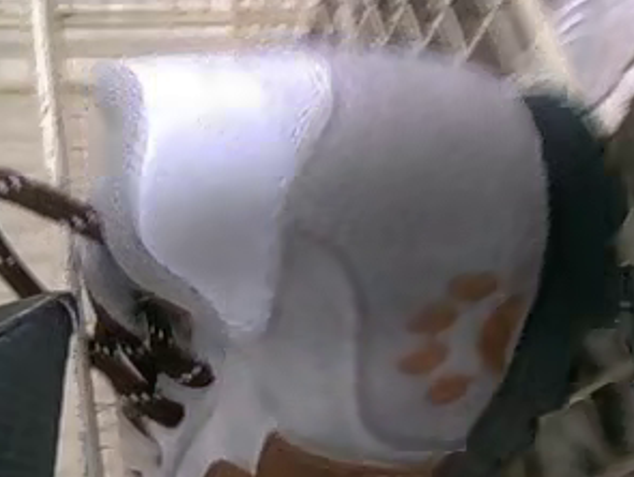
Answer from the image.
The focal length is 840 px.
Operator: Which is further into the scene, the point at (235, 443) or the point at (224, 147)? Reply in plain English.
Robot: Comparing how far the point at (235, 443) and the point at (224, 147) are from the camera, the farther is the point at (235, 443).
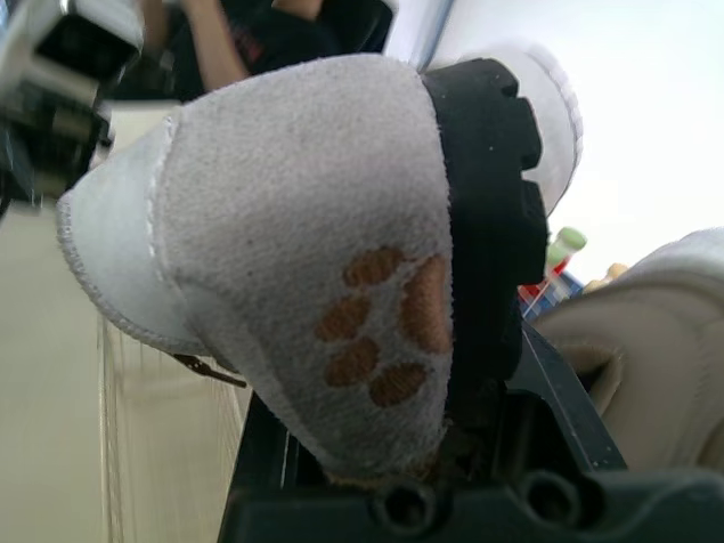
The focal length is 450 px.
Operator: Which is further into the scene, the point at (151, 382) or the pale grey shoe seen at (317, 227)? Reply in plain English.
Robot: Comparing how far the point at (151, 382) and the pale grey shoe seen at (317, 227) are from the camera, the farther is the point at (151, 382).
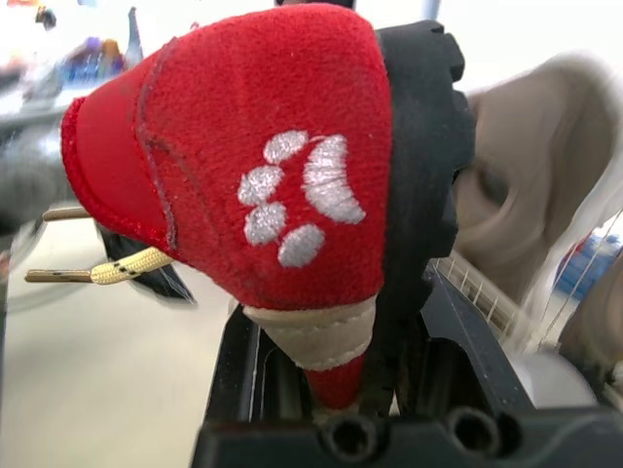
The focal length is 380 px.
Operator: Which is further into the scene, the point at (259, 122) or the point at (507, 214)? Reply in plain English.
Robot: Comparing how far the point at (259, 122) and the point at (507, 214) are from the camera, the farther is the point at (507, 214).
